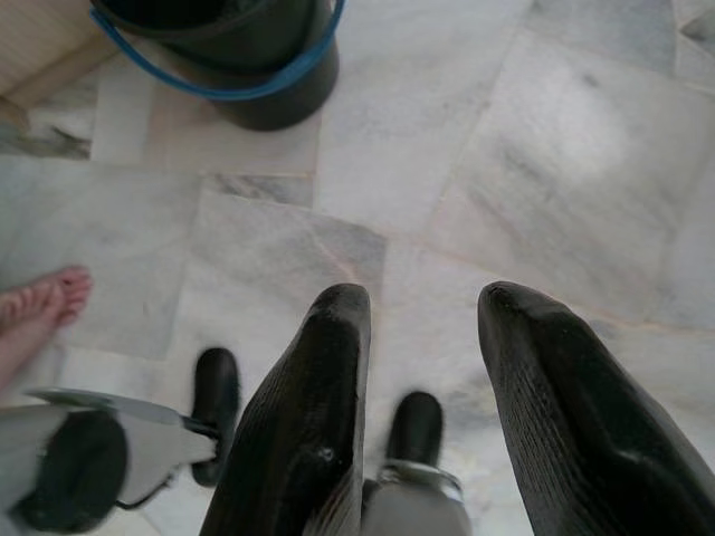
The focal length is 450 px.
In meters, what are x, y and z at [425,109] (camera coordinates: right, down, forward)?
(0.111, -0.242, 0.730)

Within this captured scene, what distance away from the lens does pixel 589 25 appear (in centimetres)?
71.9

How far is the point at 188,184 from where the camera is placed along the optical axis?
0.765m

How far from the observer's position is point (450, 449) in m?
0.645

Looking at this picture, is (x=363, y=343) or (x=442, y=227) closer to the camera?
(x=363, y=343)

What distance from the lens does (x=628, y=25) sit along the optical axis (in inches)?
28.03

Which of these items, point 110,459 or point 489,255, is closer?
point 110,459

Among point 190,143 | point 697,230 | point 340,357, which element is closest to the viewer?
point 340,357

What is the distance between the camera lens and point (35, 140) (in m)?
0.846

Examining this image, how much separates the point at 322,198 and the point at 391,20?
0.320 m

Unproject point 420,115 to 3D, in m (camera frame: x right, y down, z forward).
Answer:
(0.104, -0.232, 0.729)

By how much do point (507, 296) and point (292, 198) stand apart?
668 millimetres

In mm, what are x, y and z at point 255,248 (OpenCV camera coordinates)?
(-160, -20, 729)

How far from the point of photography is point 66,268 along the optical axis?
770 mm

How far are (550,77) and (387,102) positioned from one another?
0.848 feet

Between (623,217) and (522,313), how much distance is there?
71.3cm

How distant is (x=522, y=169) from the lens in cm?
70.2

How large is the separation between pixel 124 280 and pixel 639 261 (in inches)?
31.68

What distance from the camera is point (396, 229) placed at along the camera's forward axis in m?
0.707

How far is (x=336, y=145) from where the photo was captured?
73.9 cm

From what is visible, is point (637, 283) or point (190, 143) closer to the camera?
point (637, 283)

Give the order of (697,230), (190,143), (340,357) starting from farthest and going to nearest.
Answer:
(190,143) > (697,230) > (340,357)

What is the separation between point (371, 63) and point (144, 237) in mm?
474
